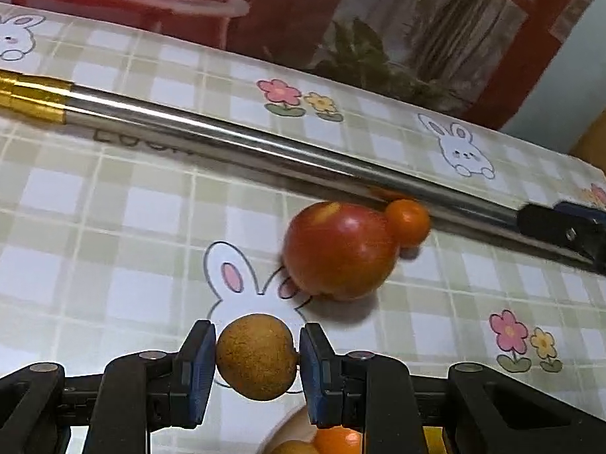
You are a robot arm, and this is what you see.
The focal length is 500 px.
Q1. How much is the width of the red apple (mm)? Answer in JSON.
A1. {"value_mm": 67}

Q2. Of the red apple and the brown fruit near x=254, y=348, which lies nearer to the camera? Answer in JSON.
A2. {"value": "brown fruit"}

